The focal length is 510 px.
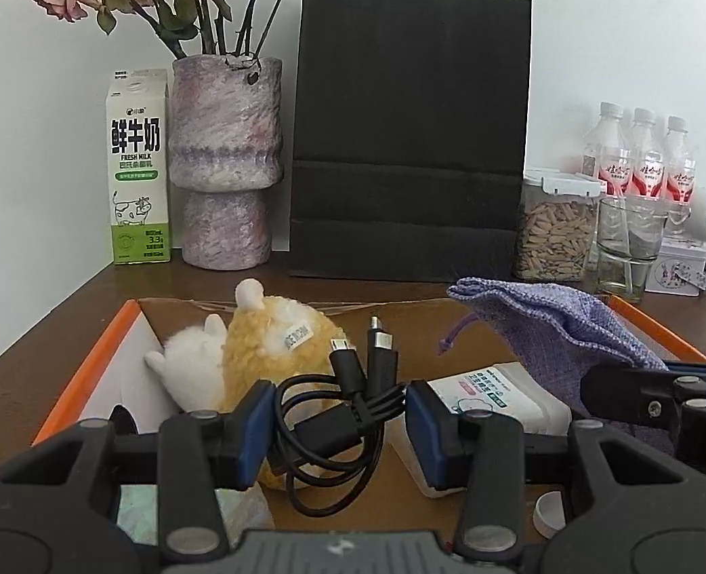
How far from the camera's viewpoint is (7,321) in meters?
0.713

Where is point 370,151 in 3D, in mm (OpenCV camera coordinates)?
(19, -144, 530)

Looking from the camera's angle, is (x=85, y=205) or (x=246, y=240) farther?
(x=85, y=205)

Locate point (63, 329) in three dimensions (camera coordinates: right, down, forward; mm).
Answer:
(-261, 40, 403)

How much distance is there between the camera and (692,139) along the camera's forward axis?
0.628 m

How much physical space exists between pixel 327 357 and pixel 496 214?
393mm

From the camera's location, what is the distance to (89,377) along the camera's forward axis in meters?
0.209

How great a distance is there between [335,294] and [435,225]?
0.445 ft

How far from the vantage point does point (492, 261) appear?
1.855 feet

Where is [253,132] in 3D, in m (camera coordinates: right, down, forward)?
(-0.107, -0.166, 0.521)

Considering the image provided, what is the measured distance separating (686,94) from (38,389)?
869 mm

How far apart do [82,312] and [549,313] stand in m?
0.426

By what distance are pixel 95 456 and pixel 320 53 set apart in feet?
1.652

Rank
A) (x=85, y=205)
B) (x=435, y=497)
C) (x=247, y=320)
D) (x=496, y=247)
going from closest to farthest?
(x=247, y=320), (x=435, y=497), (x=496, y=247), (x=85, y=205)

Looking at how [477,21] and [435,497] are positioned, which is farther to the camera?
[477,21]

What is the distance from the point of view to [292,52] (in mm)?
572

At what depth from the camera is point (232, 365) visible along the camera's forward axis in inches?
8.25

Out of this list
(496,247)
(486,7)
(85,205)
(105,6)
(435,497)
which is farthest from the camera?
(85,205)

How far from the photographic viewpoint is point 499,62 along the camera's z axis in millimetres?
492

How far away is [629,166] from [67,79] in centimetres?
78.8

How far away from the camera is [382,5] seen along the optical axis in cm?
48.8

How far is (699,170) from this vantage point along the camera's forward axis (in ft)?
2.113

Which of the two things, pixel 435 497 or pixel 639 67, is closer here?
pixel 435 497
